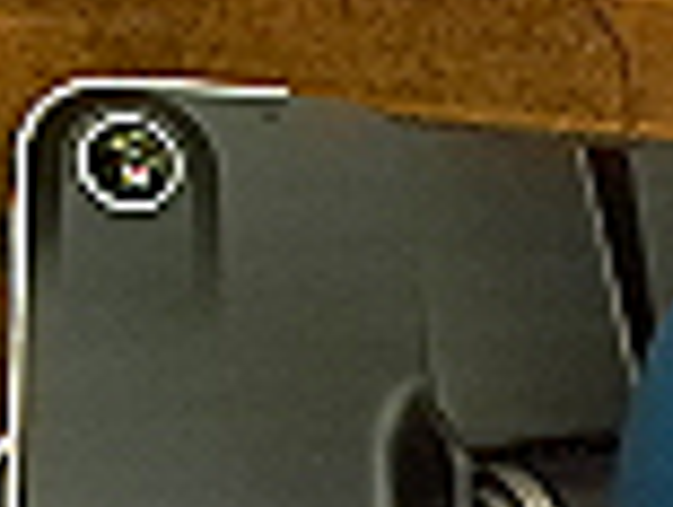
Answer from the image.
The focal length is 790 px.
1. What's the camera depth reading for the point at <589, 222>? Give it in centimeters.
60.8 cm
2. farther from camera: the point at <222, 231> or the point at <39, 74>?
The point at <39, 74>
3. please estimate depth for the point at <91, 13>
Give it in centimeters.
77.6 cm
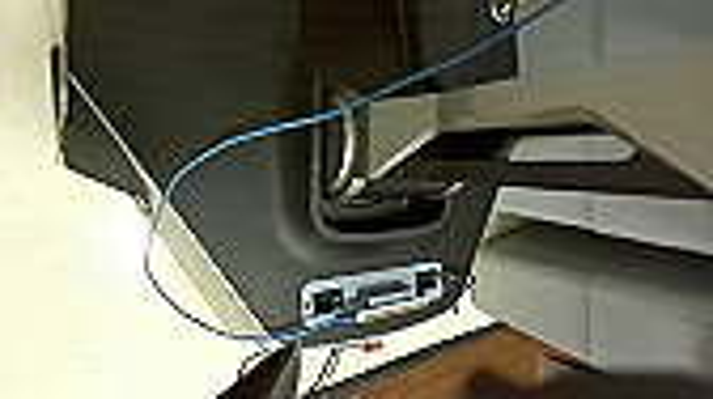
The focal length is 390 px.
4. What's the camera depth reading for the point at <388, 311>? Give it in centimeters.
47.2 cm
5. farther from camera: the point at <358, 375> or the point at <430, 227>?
The point at <358, 375>
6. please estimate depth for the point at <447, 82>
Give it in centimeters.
58.4 cm
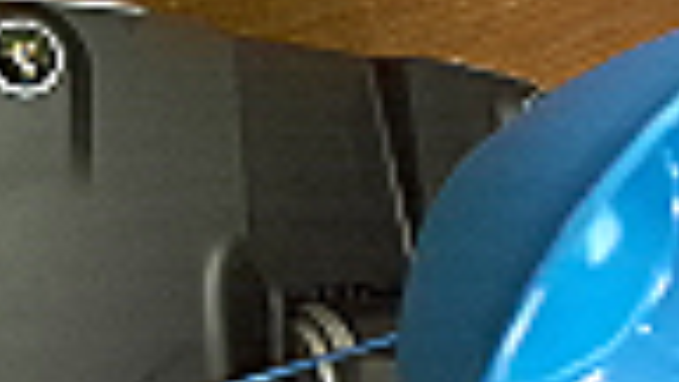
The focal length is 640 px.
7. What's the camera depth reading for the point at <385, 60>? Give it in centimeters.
69.2 cm
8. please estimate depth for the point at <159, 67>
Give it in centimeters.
50.8 cm
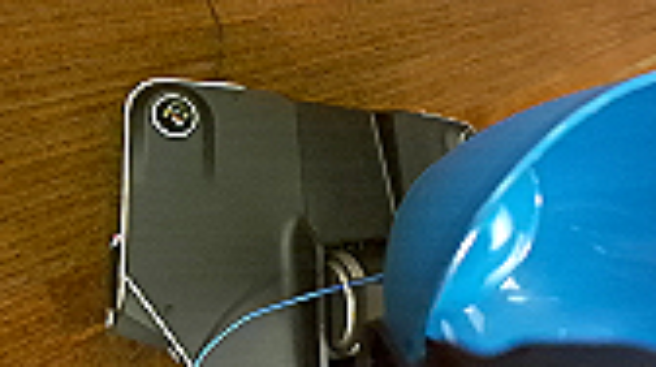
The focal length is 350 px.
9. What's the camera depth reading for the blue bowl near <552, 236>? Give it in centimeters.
18.7 cm
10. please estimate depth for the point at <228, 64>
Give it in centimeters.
80.8 cm
